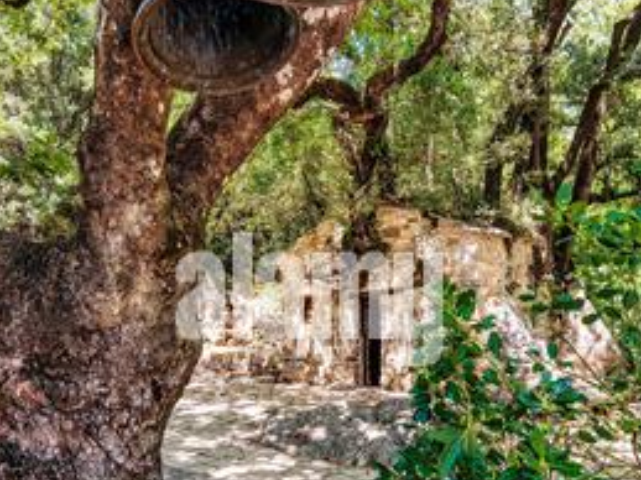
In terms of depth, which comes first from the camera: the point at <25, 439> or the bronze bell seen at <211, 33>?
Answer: bronze bell seen at <211, 33>
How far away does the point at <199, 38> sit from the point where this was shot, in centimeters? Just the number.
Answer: 152.2
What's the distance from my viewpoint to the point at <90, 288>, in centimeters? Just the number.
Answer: 180.5
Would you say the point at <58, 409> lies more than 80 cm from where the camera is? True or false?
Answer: true
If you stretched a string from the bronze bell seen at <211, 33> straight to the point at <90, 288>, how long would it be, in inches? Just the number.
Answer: 27.2
